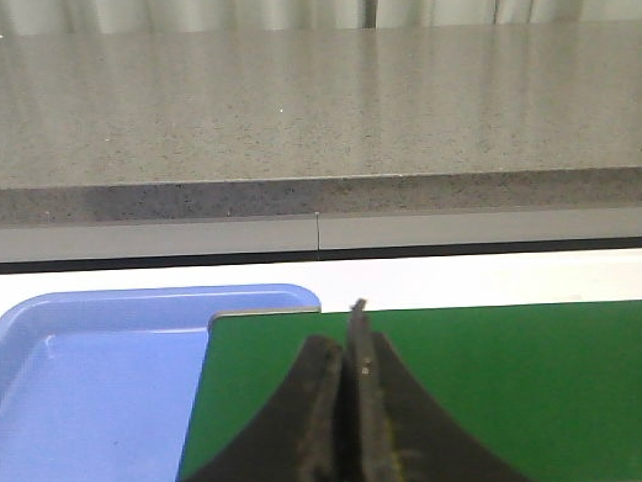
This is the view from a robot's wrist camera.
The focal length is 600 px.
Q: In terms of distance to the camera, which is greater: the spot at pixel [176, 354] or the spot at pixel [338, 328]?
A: the spot at pixel [176, 354]
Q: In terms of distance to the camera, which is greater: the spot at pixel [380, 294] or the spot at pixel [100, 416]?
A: the spot at pixel [380, 294]
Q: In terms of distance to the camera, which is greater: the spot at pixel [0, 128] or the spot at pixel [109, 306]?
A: the spot at pixel [0, 128]
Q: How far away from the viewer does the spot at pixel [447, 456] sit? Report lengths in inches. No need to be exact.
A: about 3 in
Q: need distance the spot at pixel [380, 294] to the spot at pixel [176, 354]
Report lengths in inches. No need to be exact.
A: about 7 in
